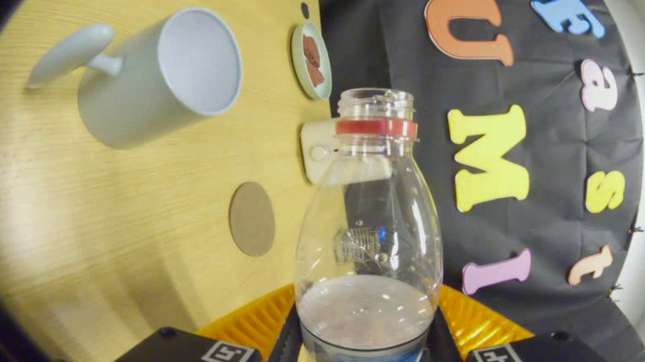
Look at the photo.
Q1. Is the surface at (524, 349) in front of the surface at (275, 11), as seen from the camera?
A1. Yes.

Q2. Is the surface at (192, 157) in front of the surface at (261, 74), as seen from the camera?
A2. Yes.

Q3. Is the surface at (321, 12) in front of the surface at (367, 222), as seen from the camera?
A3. No.

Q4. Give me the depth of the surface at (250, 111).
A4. 38.7 centimetres.

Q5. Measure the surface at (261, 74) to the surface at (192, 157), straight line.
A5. 22.2 centimetres.

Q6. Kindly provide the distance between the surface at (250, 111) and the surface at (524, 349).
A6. 41.5 centimetres.

